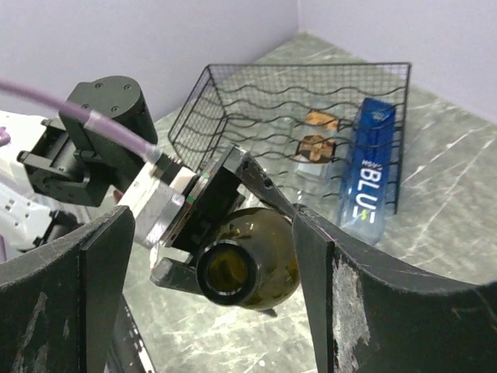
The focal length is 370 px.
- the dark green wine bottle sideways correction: right 0.015 metres
